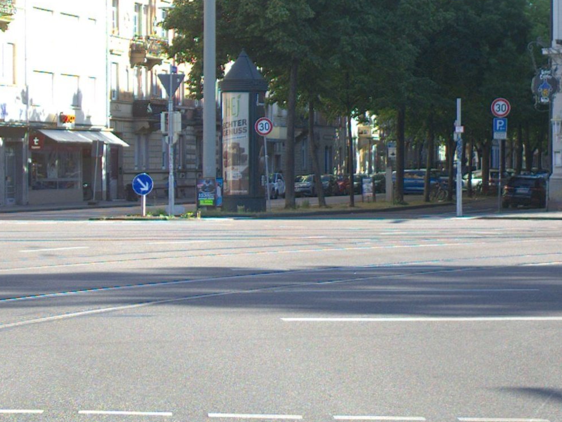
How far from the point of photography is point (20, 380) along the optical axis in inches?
488

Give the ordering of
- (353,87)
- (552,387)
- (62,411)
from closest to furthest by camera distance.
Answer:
(62,411), (552,387), (353,87)

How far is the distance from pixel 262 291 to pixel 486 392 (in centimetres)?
791

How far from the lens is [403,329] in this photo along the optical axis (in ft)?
53.8

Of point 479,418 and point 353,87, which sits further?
point 353,87

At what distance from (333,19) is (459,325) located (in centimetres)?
5426

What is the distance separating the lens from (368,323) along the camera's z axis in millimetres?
16924

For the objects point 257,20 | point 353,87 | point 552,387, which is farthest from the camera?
point 353,87

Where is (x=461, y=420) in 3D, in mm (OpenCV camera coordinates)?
(1032, 1188, 11218)

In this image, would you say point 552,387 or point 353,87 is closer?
point 552,387

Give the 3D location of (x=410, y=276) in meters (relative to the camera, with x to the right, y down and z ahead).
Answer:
(1.50, 0.76, 22.62)

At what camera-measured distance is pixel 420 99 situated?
260 feet

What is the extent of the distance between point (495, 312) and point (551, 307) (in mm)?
841

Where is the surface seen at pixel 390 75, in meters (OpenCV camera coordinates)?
(4.39, -5.38, 78.07)

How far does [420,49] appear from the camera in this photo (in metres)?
75.5

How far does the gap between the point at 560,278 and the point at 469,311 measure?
4.78 metres

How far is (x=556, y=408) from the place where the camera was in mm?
11628

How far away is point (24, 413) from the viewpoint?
10.9 metres

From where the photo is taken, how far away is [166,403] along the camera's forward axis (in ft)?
37.2

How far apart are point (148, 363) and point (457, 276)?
964 centimetres

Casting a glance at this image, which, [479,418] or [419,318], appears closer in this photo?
[479,418]

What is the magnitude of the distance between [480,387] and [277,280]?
31.6ft

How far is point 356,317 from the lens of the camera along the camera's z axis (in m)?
17.4
